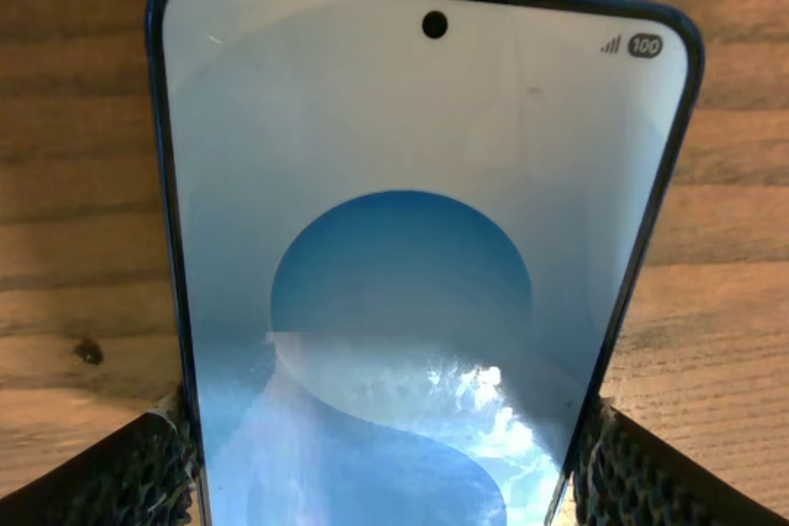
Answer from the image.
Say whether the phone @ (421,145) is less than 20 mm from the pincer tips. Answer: Nope.
